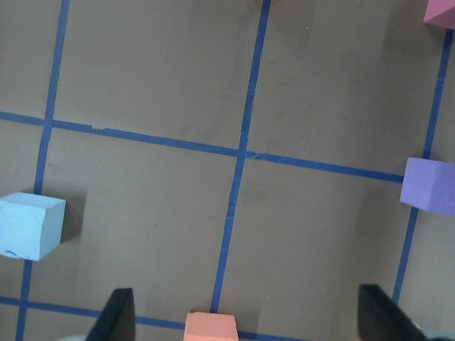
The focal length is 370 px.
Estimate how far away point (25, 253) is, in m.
0.412
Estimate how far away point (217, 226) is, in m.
0.477
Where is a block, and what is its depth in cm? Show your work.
Pixel: (27, 221)
Endpoints: (21, 258), (31, 194)
Apparent span = sqrt((31 - 21)^2 + (258 - 194)^2) = 65 px
Actual span: about 7.6 cm
Depth = focal length * actual span / apparent span = 370 * 7.6 / 65 = 43.3 cm
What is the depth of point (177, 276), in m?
0.481
